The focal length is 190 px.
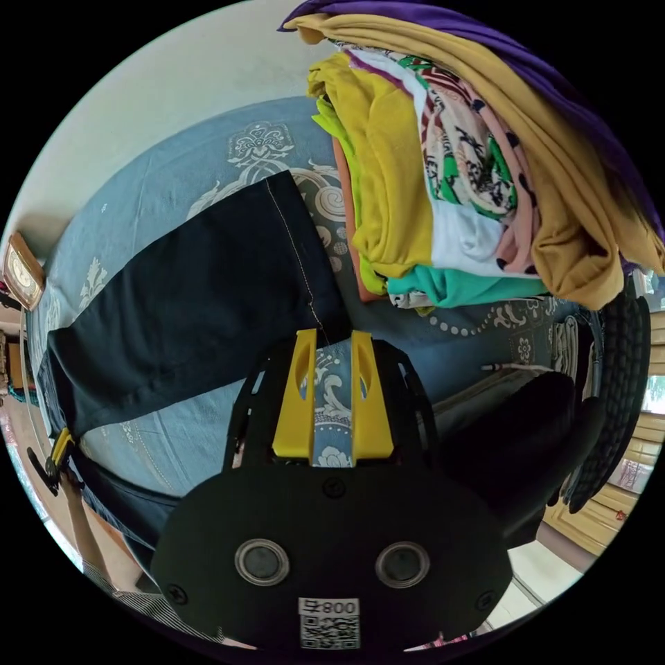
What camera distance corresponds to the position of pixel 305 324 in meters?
0.147
